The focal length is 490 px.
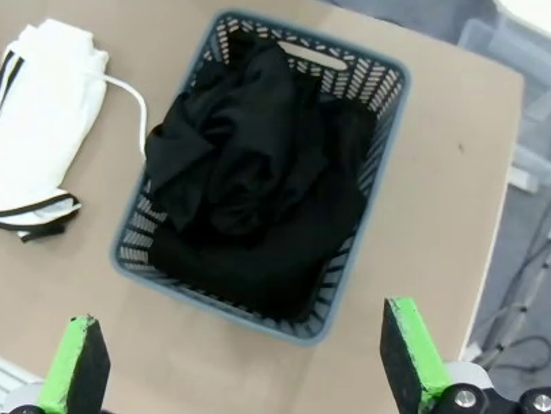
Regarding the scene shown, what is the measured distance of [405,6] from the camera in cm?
161.9

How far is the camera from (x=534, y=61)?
1482 mm

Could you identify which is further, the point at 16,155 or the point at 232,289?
the point at 16,155

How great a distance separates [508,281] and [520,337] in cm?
18.8

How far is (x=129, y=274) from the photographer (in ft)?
1.476

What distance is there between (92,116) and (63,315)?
10.14 inches

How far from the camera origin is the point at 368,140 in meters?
0.505

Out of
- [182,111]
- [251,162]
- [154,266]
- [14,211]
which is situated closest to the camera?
[251,162]

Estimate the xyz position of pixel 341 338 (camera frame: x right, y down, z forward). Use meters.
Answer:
(0.077, 0.155, 0.564)

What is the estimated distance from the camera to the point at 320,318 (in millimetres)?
473

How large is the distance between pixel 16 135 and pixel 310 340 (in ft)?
1.481

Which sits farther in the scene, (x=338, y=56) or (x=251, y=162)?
(x=338, y=56)

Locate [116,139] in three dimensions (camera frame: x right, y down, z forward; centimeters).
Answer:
(-20.4, -8.6, 60.6)

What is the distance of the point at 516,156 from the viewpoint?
146.7 centimetres

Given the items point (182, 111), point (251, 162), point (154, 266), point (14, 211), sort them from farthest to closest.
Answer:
point (14, 211), point (154, 266), point (182, 111), point (251, 162)

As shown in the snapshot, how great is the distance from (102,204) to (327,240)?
0.301 meters

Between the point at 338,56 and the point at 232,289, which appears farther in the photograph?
the point at 338,56

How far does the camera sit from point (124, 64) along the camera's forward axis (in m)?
0.625

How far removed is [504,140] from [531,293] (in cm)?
105.9

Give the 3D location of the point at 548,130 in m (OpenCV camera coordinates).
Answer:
(0.977, -0.265, 1.563)

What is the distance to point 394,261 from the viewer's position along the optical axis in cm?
57.8

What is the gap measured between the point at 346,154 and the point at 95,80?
0.351m

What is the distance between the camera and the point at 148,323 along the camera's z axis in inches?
22.31
